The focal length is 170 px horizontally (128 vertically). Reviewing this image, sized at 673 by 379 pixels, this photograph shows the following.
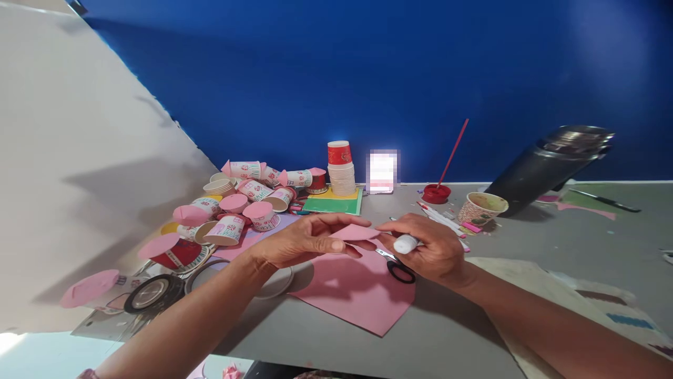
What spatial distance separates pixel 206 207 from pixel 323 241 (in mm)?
336

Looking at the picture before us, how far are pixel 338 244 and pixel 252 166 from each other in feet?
1.22

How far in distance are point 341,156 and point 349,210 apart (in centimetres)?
21.2

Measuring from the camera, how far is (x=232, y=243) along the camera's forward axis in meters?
0.37

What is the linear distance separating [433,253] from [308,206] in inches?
13.66

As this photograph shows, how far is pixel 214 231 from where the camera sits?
349mm

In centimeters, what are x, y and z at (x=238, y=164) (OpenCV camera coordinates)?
(-23.3, -9.0, 42.7)

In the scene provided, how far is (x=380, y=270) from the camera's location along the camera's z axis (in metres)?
0.31

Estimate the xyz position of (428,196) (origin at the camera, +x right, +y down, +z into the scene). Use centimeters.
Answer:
(26.5, 1.9, 45.4)

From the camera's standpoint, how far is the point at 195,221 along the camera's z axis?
0.35m

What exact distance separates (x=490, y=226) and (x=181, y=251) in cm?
64.9

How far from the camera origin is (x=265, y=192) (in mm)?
437

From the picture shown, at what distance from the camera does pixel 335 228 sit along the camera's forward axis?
244 millimetres

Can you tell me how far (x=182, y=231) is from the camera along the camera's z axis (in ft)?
1.25

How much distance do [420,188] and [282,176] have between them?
1.360 ft

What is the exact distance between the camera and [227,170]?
0.41 meters

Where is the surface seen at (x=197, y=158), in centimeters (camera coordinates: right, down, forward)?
(-38.8, -12.9, 49.1)

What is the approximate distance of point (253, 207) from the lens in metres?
0.40
